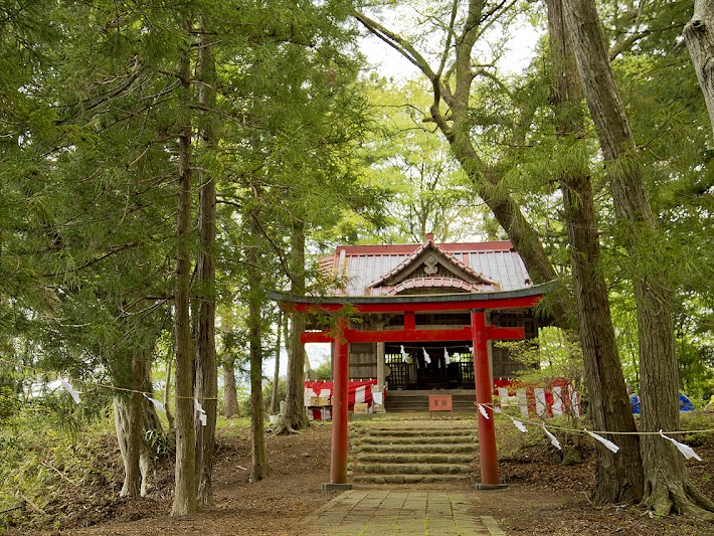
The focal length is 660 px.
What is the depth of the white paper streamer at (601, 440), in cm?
670.1
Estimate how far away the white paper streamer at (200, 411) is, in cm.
808.6
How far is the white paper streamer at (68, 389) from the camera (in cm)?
615.8
